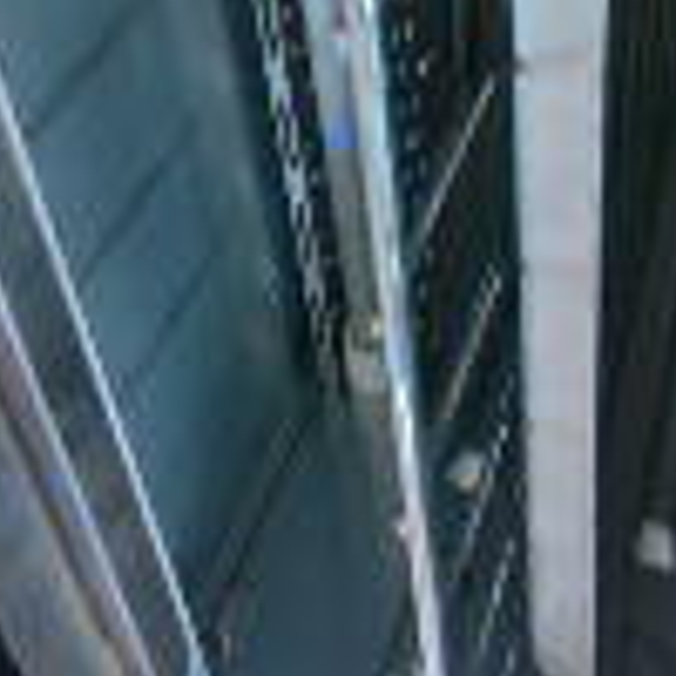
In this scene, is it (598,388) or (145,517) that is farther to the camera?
(145,517)

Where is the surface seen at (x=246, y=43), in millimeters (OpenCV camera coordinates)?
(-22, -53, 202)

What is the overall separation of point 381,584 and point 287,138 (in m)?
0.09

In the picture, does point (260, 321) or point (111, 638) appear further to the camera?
point (260, 321)

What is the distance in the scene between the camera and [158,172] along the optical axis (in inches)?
7.02

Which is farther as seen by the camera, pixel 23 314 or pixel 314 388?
pixel 314 388

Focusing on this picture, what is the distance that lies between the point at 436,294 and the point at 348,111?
0.06 meters

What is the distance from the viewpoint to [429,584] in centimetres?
10.6

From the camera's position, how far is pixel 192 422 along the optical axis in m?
0.20

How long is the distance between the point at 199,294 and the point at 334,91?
53 mm

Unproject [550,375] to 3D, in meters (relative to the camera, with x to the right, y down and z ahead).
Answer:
(0.032, 0.004, 0.123)

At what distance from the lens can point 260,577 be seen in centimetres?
21.9

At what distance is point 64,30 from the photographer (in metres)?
0.15

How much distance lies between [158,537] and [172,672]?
0.082 feet

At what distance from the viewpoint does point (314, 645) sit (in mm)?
207

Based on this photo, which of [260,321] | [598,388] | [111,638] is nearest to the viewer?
[598,388]

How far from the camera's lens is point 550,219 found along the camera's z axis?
4.29 inches

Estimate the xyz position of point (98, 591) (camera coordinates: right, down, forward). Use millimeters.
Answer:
(-46, 37, 166)

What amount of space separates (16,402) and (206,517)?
0.08 metres

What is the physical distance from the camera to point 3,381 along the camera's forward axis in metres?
0.14

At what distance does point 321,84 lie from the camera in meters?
0.21

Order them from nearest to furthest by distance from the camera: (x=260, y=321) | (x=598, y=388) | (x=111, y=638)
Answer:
(x=598, y=388)
(x=111, y=638)
(x=260, y=321)
